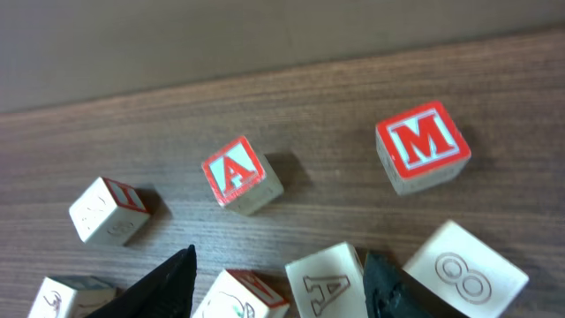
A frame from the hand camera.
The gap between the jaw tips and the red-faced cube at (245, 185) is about 58 mm.
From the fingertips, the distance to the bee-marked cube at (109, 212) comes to 128 mm.
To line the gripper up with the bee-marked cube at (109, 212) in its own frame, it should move 103 mm left and 30 mm down.
